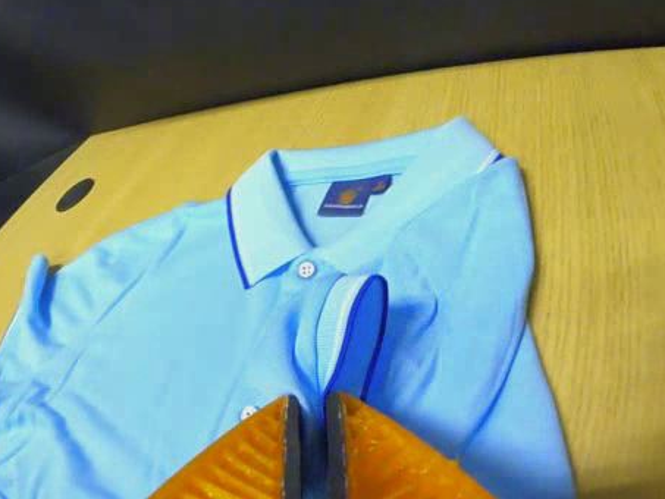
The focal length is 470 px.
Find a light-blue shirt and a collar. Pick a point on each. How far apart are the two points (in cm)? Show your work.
Light-blue shirt: pixel (191, 320), depth ~ 24.6 cm
Collar: pixel (447, 151), depth ~ 26.4 cm
Offset in the image plane ~ 18.0 cm
Depth offset = 26.4 - 24.6 = 1.8 cm
Total distance = sqrt(offset in the image plane**2 + depth offset**2) = sqrt(18.0**2 + 1.8**2) = 18.1 cm
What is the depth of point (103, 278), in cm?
30.0
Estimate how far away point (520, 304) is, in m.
0.176
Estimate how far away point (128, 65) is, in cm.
41.8
